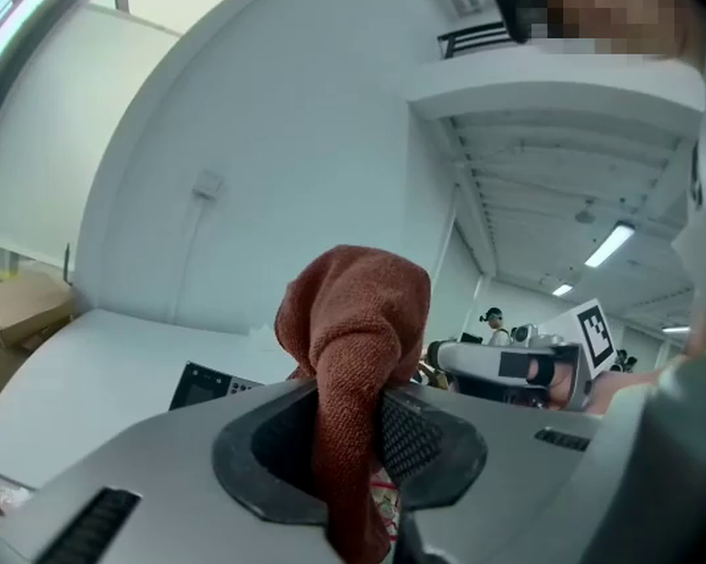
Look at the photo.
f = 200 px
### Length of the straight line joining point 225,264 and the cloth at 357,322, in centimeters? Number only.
76.1

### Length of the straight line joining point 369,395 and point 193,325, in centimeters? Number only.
83.3

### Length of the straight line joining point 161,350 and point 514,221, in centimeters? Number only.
380.8

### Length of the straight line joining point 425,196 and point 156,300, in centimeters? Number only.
184.0

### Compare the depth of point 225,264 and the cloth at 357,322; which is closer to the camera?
cloth at 357,322

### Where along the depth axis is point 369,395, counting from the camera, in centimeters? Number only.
7.6

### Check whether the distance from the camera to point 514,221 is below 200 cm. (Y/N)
N

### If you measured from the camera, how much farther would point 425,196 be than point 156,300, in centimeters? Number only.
104.9

